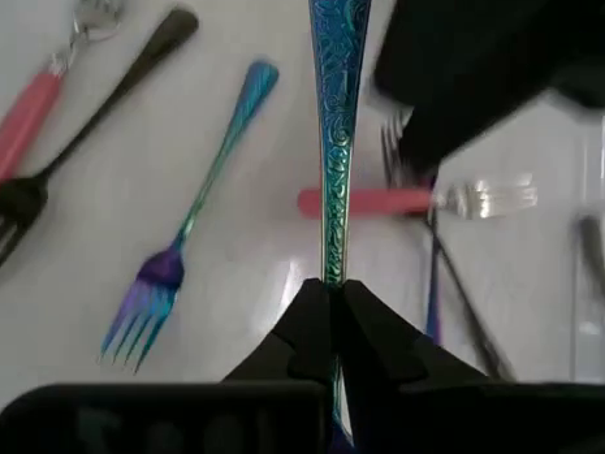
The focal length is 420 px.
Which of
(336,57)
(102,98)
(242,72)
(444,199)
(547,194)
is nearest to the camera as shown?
(336,57)

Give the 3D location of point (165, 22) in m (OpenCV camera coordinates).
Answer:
(-0.085, -0.127, 0.259)

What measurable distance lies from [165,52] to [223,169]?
0.080 metres

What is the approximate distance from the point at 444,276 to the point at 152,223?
201 millimetres

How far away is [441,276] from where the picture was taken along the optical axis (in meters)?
0.302

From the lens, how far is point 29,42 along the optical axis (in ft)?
0.779

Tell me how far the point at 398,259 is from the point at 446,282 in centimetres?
4.2

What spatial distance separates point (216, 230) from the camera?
10.05 inches

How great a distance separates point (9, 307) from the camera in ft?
0.702

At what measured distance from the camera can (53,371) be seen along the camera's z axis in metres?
0.216

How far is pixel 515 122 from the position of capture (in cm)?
34.9

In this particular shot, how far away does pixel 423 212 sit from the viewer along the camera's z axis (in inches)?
11.63

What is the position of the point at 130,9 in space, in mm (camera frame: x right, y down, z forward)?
(-108, -136, 260)

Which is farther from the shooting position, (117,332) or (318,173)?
(318,173)

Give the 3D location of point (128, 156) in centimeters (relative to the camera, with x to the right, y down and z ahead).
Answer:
(-10.3, -4.1, 24.5)

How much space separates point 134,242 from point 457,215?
225mm

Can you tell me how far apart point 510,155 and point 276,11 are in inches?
8.40

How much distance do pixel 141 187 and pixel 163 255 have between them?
0.042m

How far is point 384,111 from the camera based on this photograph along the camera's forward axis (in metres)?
0.307

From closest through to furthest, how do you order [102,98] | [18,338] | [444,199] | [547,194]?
1. [18,338]
2. [102,98]
3. [444,199]
4. [547,194]

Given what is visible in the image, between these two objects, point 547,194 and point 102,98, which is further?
point 547,194

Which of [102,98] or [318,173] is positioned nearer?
[102,98]

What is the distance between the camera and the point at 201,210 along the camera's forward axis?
0.834 feet
